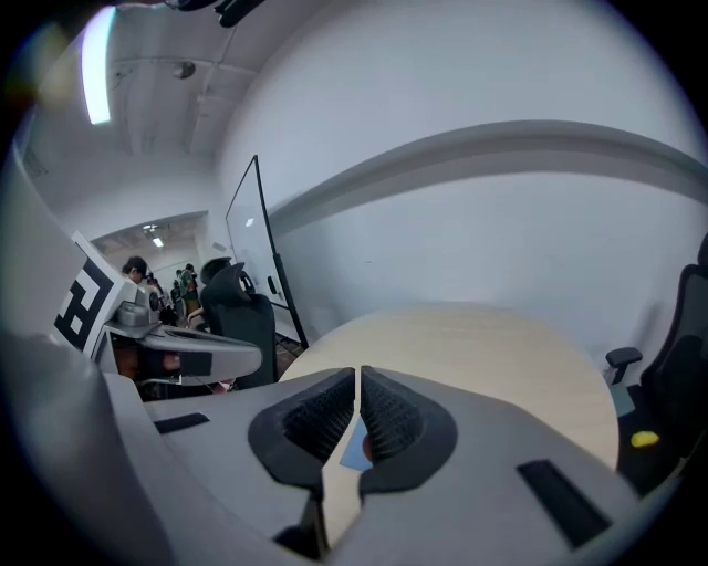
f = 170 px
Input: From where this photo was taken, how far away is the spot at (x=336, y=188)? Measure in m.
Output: 1.039
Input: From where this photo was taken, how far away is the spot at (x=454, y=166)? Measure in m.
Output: 0.635
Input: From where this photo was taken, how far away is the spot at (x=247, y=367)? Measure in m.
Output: 0.121
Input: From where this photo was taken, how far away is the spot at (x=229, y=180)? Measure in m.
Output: 1.758
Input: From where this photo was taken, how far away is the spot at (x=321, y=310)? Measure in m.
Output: 1.554
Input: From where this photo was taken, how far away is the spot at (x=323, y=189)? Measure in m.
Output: 1.021
